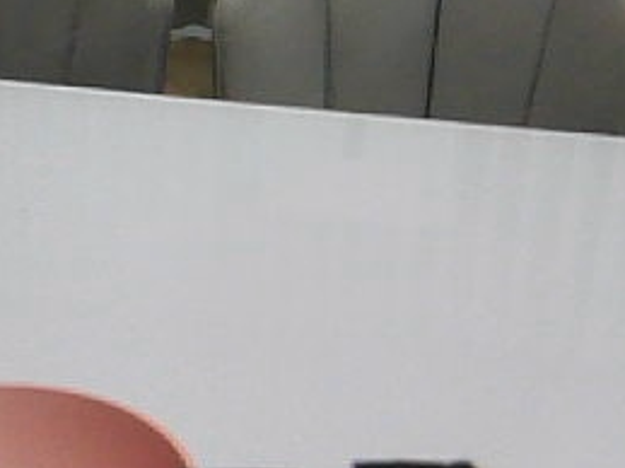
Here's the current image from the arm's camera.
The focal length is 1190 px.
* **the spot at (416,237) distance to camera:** 715 millimeters
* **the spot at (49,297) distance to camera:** 604 millimeters
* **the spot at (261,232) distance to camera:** 701 millimeters
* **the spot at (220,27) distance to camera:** 1272 millimeters
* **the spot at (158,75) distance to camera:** 1327 millimeters
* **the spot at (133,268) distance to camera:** 642 millimeters
